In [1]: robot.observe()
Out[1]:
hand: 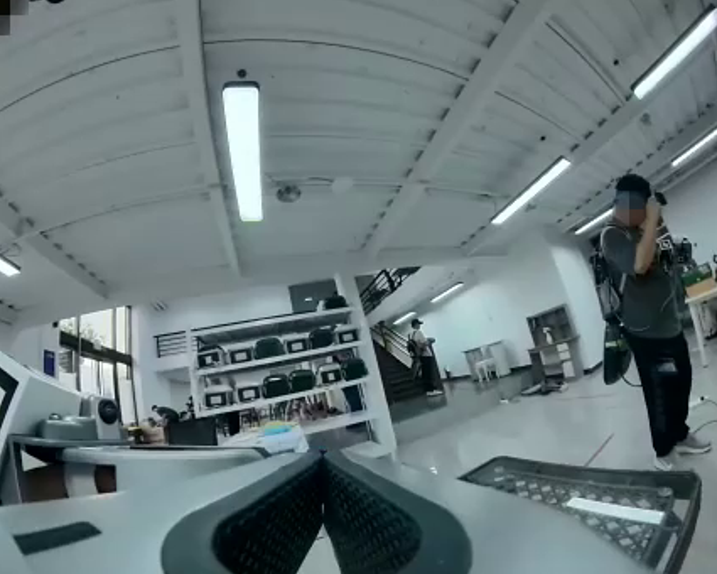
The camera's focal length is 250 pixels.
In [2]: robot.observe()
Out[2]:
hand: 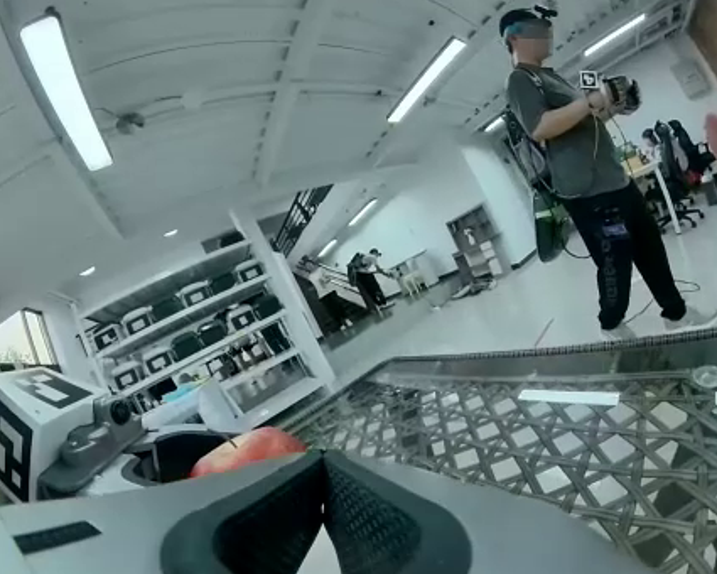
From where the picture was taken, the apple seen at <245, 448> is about 0.12 meters away.
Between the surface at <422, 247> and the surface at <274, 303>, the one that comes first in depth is the surface at <274, 303>.
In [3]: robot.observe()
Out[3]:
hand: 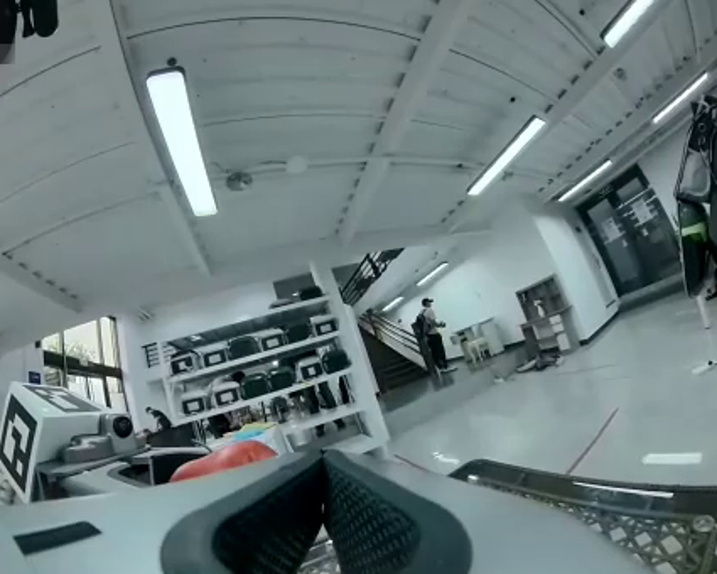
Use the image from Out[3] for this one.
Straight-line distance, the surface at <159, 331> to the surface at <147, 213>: 6.09 meters.
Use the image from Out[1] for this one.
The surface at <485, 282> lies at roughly 5.80 meters from the camera.
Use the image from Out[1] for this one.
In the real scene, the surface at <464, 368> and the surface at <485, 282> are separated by 2.11 meters, point to point.
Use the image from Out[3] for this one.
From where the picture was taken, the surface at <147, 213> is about 2.00 meters away.
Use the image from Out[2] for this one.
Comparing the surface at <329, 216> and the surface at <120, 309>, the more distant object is the surface at <329, 216>.
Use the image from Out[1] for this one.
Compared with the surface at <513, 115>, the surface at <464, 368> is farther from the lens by 3.68 meters.
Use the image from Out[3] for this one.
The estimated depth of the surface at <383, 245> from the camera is 4.17 meters.
